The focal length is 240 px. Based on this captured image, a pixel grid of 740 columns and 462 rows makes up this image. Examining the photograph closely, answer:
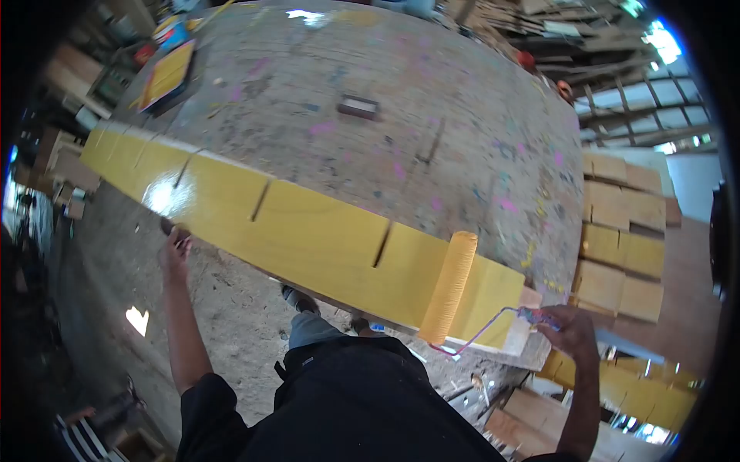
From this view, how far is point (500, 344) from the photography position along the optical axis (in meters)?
0.497

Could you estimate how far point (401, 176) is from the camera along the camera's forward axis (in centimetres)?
60.4

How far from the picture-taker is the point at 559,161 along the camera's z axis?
0.642 metres

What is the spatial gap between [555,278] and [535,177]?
34.5 cm

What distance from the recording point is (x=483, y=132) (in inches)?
25.00

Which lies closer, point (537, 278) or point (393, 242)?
point (393, 242)

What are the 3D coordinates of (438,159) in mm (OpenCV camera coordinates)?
(200, -229, 618)

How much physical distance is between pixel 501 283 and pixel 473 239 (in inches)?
6.10

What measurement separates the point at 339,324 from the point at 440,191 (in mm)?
1065

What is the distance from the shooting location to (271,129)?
1.945ft

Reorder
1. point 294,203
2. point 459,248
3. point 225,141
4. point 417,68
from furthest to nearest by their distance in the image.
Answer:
point 417,68
point 225,141
point 294,203
point 459,248

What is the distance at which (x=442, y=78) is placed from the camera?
65.7 centimetres

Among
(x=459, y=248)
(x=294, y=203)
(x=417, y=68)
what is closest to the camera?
(x=459, y=248)

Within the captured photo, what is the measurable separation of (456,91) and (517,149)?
0.286m

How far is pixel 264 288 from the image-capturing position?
4.445 ft

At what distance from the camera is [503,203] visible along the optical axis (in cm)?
61.5

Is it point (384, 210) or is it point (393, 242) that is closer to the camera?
point (393, 242)

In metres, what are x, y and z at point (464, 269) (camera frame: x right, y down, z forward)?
(0.195, 0.057, 0.445)

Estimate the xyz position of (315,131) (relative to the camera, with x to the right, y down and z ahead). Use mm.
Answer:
(-144, -304, 603)

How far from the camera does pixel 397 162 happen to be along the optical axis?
0.607 metres

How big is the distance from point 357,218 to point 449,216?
262mm

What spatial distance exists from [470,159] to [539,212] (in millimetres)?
295

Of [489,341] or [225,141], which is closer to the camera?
[489,341]
